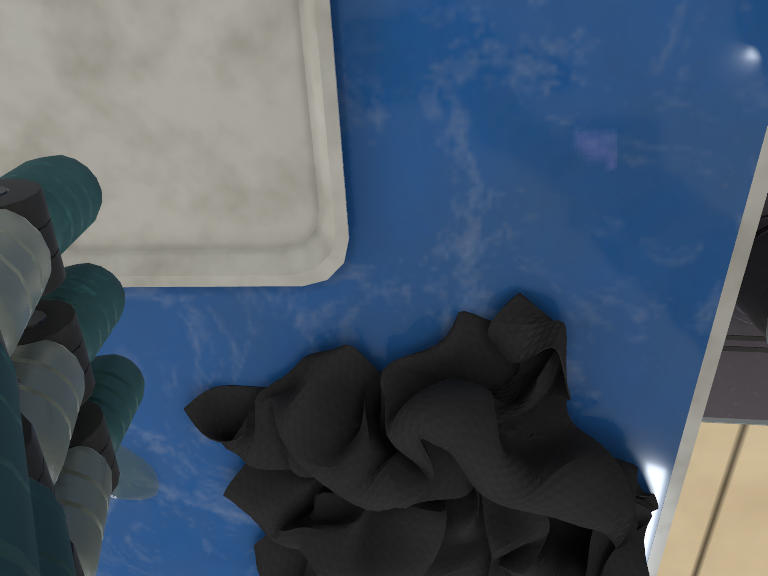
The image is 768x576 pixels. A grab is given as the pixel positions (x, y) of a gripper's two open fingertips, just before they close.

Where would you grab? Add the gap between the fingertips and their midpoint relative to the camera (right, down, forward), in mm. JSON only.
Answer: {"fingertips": [[477, 305], [580, 343]], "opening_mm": 86, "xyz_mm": [111, 28, 473]}

